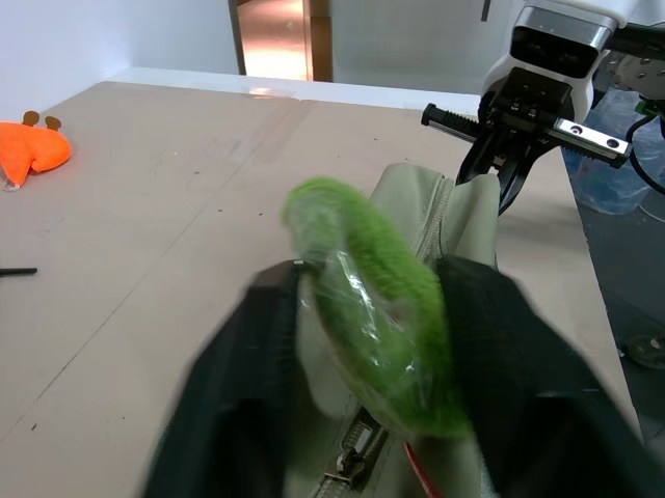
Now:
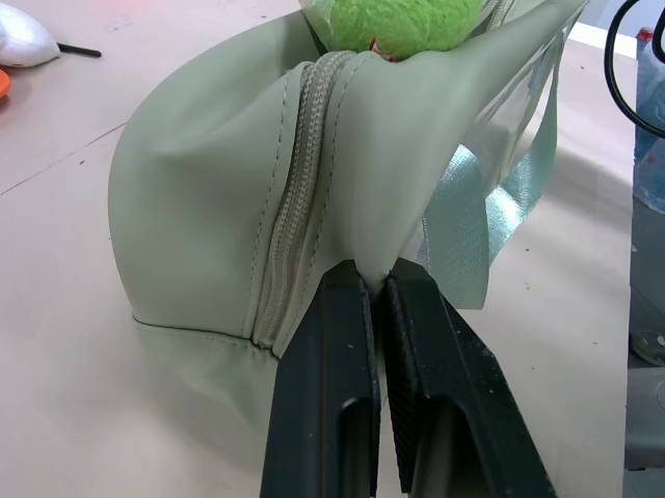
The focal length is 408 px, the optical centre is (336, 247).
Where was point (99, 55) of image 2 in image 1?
[34, 271]
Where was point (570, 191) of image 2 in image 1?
[538, 300]
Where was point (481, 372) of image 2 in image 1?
on the gripper
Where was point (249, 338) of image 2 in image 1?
out of view
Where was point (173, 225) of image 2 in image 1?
out of view
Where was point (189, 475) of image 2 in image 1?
out of view
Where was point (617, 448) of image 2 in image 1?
out of view
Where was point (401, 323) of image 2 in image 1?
on the gripper
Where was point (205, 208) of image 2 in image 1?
out of view
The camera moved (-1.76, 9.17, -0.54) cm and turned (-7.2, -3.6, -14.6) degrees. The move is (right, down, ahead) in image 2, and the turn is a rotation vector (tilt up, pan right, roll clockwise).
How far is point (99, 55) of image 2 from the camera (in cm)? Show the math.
Same point in image 1: (34, 271)
Lens distortion: too large to triangulate
Depth ≈ 37.3 cm
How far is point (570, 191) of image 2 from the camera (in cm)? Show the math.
Same point in image 1: (538, 300)
Lens distortion: small
With the camera's turn undone = (538, 300) rotated by (7.2, 3.6, 14.6) degrees = (553, 303)
Disparity in y = 303 − 191 = 112 px
Pixels from centre = 303 − 247 = 56 px
Depth = (focal length × move down − pixels from centre × move ahead) ÷ disparity = (408 × 9.17 − 56 × (-0.54)) ÷ 112 = (3741.36 − (-30.24)) ÷ 112 = 3771.6 ÷ 112 = 33.7 cm
